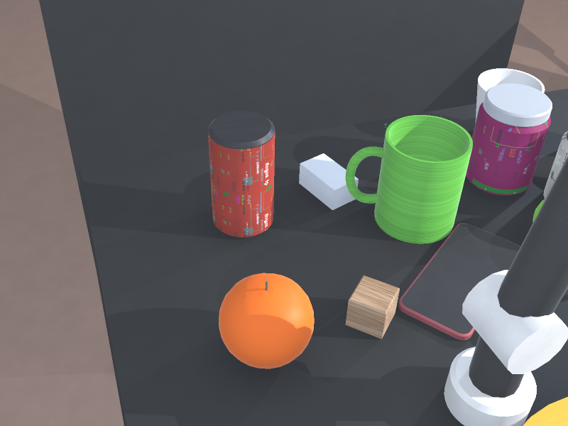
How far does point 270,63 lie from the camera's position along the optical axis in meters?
1.163

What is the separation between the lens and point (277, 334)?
1.815ft

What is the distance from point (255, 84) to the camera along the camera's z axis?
117.9 centimetres

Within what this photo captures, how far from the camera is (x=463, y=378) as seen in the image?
0.554m

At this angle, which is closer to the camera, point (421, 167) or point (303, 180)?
point (421, 167)

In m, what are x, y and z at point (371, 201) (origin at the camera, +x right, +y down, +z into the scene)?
(0.095, -0.012, 0.743)

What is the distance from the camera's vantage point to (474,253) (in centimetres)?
70.7

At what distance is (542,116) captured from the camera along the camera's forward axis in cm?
72.8

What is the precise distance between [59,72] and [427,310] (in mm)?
701

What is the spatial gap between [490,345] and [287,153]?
0.413 meters

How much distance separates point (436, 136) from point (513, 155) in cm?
9.2

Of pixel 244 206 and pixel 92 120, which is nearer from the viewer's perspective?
pixel 244 206

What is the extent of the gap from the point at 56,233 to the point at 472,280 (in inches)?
56.90

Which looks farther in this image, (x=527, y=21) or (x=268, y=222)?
(x=527, y=21)

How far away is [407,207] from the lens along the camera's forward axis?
70.3cm

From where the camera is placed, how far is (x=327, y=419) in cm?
56.2

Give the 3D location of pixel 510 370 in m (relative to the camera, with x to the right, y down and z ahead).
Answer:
(0.163, 0.114, 0.495)
